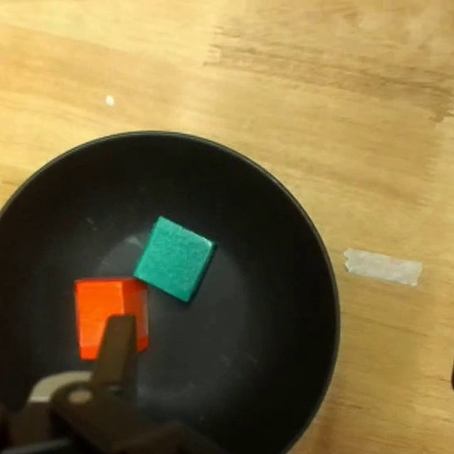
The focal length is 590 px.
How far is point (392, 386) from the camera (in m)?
0.322
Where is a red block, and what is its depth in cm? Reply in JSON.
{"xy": [95, 311], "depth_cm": 30.5}
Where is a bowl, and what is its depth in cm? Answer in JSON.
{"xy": [255, 323], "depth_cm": 32.8}
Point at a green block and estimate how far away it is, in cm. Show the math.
Pixel: (176, 259)
Opposite edges: (159, 289), (189, 230)
Size in pixels = sqrt((189 - 159)^2 + (289 - 230)^2) = 66 px
Real size ≈ 3.6 cm
Depth = focal length * real size / size in pixels = 590 * 3.6 / 66 = 32.2 cm
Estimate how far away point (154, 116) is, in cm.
33.7
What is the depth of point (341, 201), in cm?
32.4
